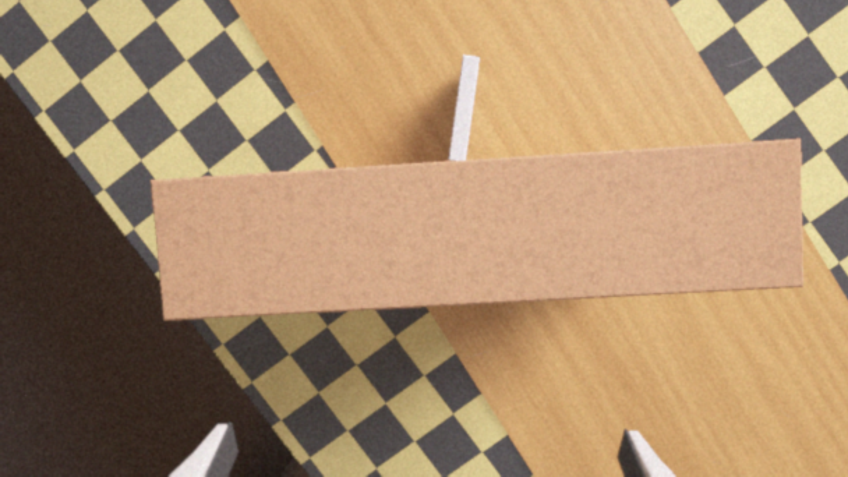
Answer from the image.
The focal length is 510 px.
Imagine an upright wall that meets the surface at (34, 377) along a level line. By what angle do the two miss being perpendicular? 90°
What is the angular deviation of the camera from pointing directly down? 7°
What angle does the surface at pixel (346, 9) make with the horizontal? 0°
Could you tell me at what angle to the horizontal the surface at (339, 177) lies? 1°
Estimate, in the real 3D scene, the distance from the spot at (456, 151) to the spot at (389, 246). 5 inches
